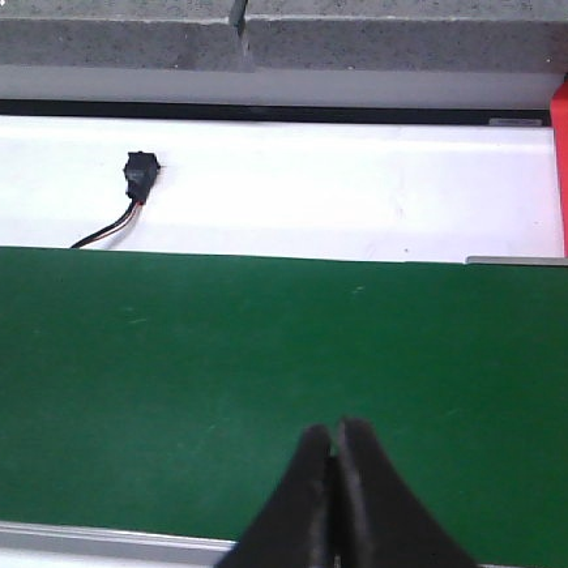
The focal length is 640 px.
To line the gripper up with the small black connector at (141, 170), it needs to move 14.2 centimeters left.
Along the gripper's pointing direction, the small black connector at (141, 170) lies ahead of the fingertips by 37.2 centimeters.
